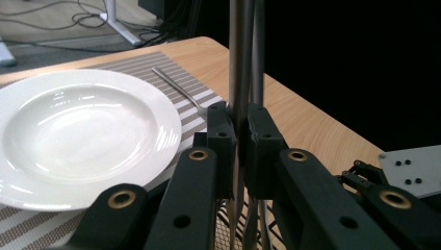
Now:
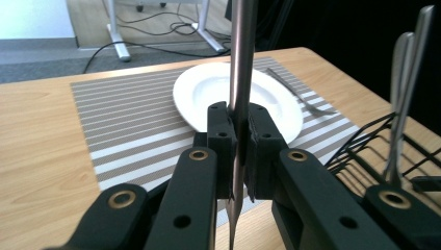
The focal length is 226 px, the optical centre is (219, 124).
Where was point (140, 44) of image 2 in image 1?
[30, 42]
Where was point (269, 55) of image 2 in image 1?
[161, 50]
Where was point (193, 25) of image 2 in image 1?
[102, 16]
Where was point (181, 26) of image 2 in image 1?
[86, 17]
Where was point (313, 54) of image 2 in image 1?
[215, 44]
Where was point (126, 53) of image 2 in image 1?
[8, 55]
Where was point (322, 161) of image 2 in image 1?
hidden
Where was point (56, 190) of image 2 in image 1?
out of view
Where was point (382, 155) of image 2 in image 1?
hidden
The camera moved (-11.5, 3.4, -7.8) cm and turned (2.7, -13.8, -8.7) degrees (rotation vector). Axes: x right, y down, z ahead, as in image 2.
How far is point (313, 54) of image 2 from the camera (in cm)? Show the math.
Same point in image 1: (215, 44)
Lens distortion: small
Corrected for the turn = (215, 44) rotated by (-2.7, 13.8, 8.7) degrees = (281, 58)
Shift in x = 281 - 313 = -32 px
Pixels from centre = 281 - 219 = 62 px
Depth = (focal length · move right - pixels from centre · move ahead) / shift = (226 · (-11.5) - 62 · (-7.8)) / (-32) = (-2599 - (-483.6)) / (-32) = -2115.4 / (-32) = 66.1 cm
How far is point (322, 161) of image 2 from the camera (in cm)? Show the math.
Same point in image 1: hidden, so can't triangulate
Estimated depth ≈ 34.7 cm
